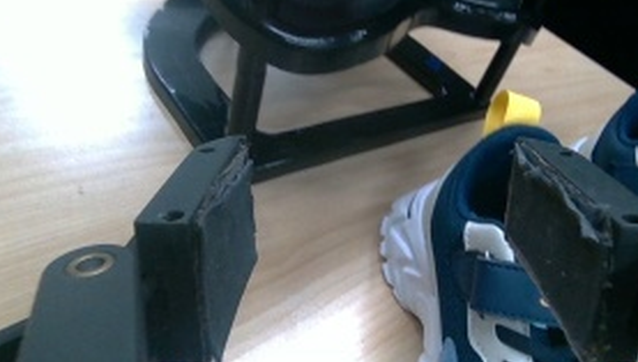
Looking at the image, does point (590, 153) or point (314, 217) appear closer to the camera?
point (314, 217)

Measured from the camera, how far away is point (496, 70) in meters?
0.417

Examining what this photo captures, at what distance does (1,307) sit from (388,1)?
24.9 centimetres

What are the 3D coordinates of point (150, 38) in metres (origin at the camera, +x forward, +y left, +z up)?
(0.382, 0.125, 0.107)

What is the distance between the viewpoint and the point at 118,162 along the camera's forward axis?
30.2 cm

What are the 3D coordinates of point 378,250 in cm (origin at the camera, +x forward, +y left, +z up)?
(30.1, -3.7, -4.2)

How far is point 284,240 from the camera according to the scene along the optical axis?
11.35 inches

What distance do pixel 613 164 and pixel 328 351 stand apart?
0.706ft

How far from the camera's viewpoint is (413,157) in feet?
1.237

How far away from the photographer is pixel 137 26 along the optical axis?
41.3 cm

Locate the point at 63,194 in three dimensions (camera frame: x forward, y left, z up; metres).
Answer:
(0.276, 0.136, -0.007)

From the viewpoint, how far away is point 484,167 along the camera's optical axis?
0.792 ft

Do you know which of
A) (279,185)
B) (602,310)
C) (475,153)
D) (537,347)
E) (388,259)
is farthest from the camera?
(279,185)

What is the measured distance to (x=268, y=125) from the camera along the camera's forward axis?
36.1cm

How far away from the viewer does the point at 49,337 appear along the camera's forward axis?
6.1 centimetres

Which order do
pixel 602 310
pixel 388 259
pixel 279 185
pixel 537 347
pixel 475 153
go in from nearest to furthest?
pixel 602 310 < pixel 537 347 < pixel 475 153 < pixel 388 259 < pixel 279 185

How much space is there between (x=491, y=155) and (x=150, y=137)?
8.23 inches

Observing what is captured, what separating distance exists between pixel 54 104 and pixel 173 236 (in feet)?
0.961

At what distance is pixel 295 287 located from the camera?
268mm

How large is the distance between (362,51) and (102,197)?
0.163 meters

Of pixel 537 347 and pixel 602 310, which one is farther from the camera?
pixel 537 347

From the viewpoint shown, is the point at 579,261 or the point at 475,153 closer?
the point at 579,261

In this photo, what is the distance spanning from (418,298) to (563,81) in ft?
1.334
